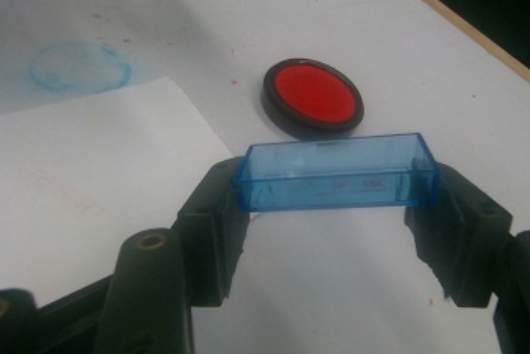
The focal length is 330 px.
If a pan meant to centre the blue plastic rectangular stamp went the right way but far too far, which edge of the view would the blue plastic rectangular stamp drift toward, left or right?

left

Right or left: which direction should I push the blue plastic rectangular stamp to widen its gap from the photo's centre line?

right

